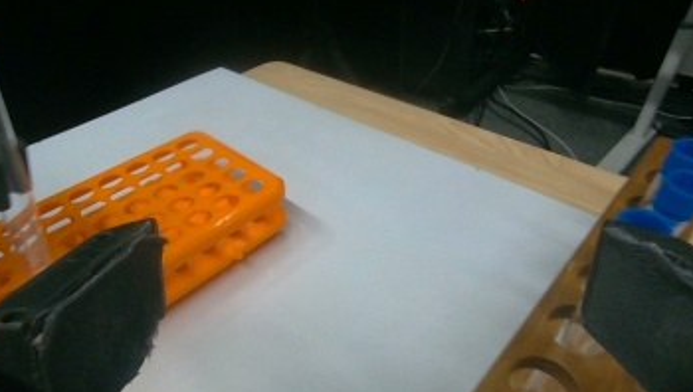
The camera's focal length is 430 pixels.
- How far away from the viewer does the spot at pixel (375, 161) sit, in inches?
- 16.0 inches.
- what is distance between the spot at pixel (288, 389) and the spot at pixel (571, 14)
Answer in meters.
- 1.788 meters.
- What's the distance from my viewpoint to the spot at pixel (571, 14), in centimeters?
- 161.3 centimeters.
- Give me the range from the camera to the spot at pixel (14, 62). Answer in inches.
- 33.3 inches.
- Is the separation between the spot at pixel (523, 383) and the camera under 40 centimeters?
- Yep.
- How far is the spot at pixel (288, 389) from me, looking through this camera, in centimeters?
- 23.5 centimeters.
